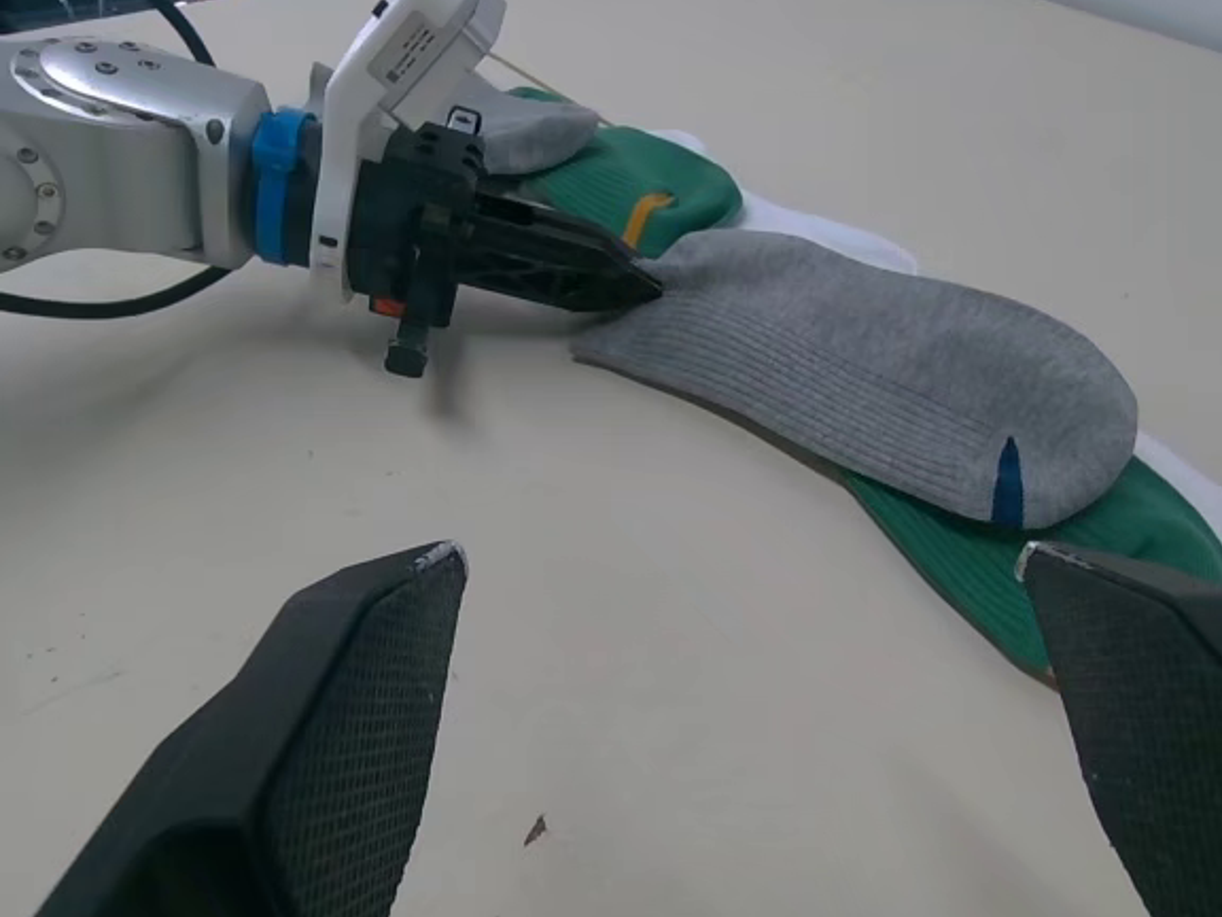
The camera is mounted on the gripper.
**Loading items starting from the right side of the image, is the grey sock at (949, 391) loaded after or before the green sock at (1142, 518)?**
After

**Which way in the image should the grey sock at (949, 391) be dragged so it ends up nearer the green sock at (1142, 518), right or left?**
Right

